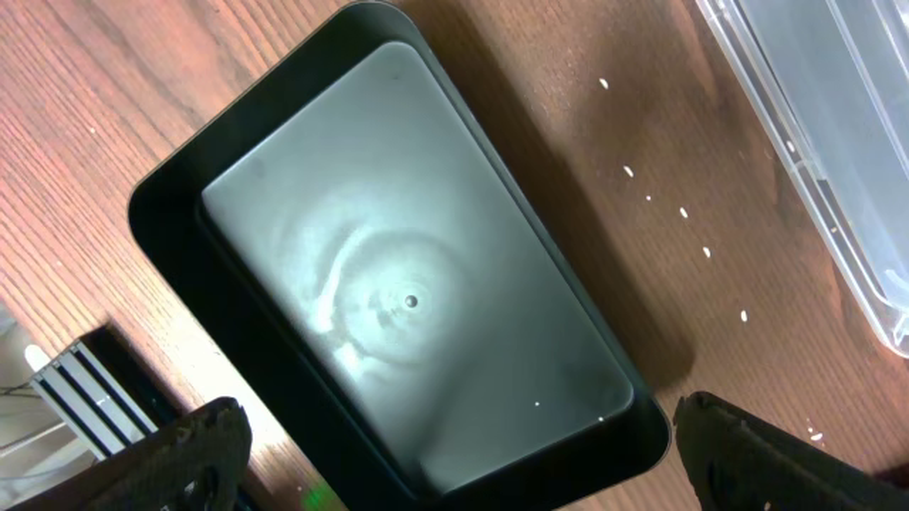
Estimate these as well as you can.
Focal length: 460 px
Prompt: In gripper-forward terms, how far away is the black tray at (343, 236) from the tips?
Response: 17.7 centimetres

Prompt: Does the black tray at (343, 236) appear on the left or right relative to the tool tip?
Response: Left

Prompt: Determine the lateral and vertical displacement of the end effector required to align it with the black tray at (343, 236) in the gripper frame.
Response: 6.7 centimetres left, 3.7 centimetres down

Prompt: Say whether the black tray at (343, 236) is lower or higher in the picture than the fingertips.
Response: Higher

